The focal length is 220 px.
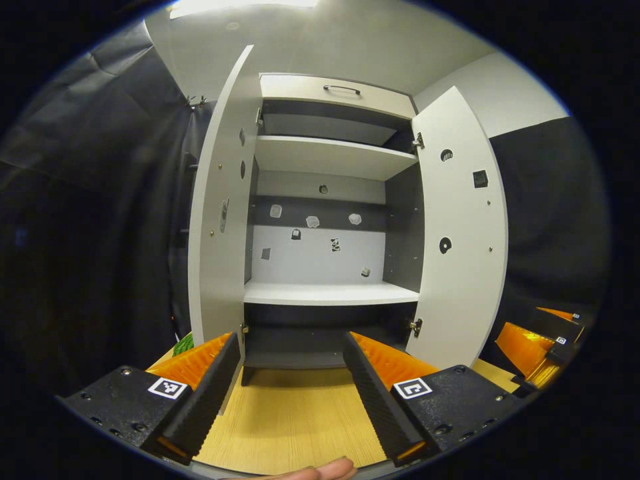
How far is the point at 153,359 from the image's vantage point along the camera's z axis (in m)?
0.558

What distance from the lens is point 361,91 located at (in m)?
0.484

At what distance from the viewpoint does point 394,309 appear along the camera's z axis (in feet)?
2.113

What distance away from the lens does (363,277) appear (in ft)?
2.472

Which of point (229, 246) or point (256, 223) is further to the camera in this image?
point (256, 223)

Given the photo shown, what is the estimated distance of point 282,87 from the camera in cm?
44.6

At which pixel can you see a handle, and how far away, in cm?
(340, 90), 47.4 cm

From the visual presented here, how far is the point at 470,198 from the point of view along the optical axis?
1.124ft

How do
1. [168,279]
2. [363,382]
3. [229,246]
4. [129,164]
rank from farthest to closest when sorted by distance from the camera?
[168,279] → [129,164] → [229,246] → [363,382]

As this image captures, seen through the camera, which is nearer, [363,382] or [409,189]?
[363,382]

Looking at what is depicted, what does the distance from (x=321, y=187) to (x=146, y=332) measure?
947 mm

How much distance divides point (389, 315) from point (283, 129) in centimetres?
80.7

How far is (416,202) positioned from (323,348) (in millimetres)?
564

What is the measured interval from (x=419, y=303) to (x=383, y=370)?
1.589 ft

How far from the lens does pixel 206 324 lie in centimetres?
20.0

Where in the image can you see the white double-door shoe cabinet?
[325,292]

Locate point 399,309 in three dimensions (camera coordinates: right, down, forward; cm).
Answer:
(25.5, 24.5, 60.9)

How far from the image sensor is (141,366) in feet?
1.524

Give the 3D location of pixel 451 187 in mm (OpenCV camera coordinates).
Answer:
(297, -132, 397)
